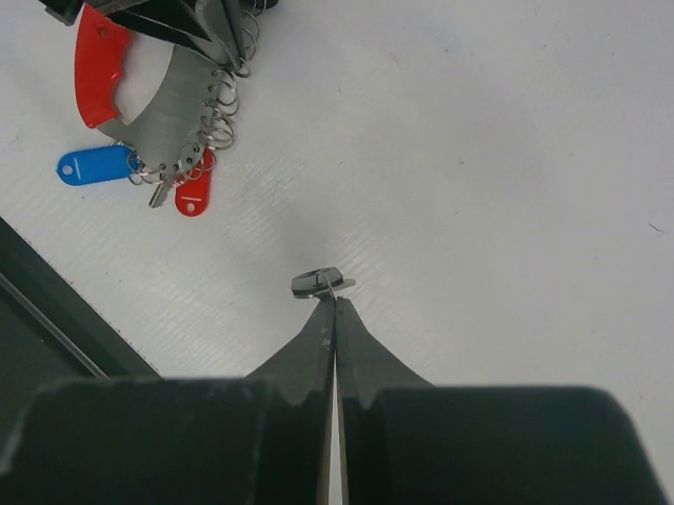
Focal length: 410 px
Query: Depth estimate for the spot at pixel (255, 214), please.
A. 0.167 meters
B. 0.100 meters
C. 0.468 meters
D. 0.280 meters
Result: D
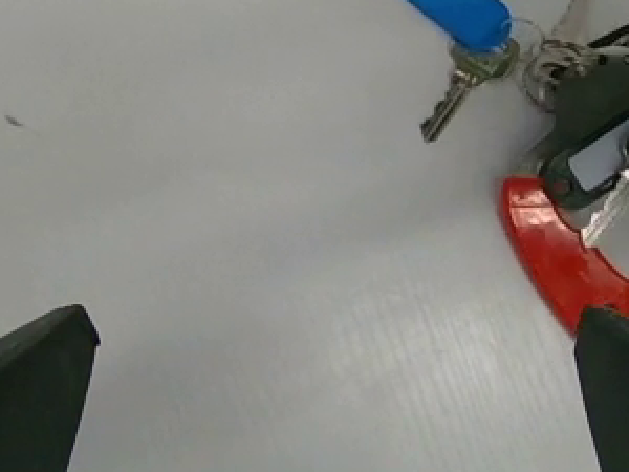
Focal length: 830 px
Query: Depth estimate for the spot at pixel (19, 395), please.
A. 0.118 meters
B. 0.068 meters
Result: A
